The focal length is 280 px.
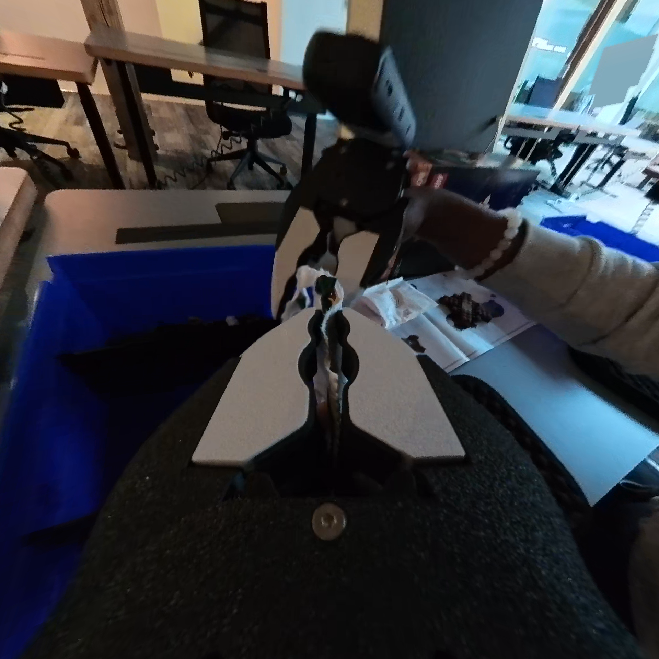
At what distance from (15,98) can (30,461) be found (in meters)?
1.759

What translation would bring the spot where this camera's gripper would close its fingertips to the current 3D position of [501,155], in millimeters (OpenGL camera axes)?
(290, 284, -322)

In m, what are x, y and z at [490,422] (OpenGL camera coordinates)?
(0.042, -0.024, -0.072)

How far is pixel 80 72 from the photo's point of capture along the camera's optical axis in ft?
3.620

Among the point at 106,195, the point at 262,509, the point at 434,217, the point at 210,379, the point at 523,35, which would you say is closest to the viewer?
the point at 262,509

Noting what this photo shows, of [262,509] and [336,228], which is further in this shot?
[336,228]

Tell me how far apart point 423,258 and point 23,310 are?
0.557m

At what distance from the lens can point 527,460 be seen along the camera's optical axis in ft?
0.207

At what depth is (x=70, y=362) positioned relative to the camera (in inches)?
8.17

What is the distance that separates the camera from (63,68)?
3.620 feet

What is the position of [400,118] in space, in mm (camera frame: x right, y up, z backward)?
(46, 137, -180)

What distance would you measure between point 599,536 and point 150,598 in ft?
1.327

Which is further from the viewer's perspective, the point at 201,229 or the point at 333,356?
the point at 201,229

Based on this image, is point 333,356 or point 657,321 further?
point 657,321

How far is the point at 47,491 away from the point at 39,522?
0.055 ft

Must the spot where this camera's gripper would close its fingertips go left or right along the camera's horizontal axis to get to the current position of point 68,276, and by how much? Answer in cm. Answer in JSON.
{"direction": "left", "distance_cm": 23.6}

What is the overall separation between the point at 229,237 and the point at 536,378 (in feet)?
1.781

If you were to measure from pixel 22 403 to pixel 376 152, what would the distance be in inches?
11.04

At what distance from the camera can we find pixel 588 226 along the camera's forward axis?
25.13 inches

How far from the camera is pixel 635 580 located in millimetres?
260

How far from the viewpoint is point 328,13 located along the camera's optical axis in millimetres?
3466

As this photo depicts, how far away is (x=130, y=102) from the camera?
4.758ft

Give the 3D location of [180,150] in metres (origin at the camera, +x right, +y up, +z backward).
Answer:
(-1.335, 1.599, -2.470)

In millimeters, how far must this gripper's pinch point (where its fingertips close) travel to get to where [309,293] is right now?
54

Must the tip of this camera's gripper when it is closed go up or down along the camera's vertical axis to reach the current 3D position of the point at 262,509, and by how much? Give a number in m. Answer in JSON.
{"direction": "down", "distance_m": 0.042}

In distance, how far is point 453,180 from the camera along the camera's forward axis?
1.278 ft

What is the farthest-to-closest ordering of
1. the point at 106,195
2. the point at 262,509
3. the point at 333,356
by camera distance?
the point at 106,195 > the point at 333,356 > the point at 262,509
